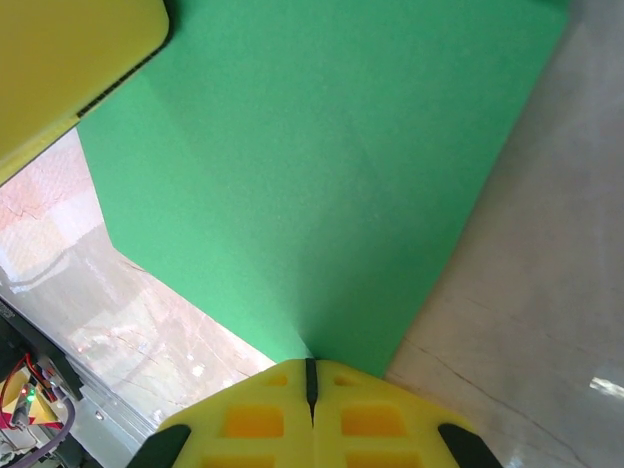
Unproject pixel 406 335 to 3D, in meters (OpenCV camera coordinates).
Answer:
(0.017, 0.018, 0.070)

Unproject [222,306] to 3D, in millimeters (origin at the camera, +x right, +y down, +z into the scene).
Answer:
(-24, 20, 106)

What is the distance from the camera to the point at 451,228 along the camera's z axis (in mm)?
54

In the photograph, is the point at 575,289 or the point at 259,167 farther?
the point at 259,167

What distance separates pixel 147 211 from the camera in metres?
0.103

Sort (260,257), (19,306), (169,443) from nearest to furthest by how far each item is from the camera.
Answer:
(169,443) → (260,257) → (19,306)

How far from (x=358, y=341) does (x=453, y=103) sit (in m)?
0.050

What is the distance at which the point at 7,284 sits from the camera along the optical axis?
12.17 inches

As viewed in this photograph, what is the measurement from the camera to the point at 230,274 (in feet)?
0.310

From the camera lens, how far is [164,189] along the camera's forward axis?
0.301 feet

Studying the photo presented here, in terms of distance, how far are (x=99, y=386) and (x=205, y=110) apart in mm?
312

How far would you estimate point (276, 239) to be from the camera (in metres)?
0.077

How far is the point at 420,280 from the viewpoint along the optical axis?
0.202 feet

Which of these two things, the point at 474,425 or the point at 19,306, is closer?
the point at 474,425

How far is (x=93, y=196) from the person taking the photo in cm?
11.8

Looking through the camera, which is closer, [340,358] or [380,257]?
[380,257]

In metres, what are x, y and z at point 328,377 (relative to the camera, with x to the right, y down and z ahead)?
(0.003, 0.029, 0.080)

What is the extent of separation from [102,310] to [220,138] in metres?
0.147

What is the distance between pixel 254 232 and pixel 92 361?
0.249 metres

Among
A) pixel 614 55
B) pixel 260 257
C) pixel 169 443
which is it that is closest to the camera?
pixel 614 55

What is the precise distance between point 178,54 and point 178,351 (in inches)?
4.52

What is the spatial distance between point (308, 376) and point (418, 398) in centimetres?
2.2

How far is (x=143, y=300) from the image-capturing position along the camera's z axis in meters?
0.141
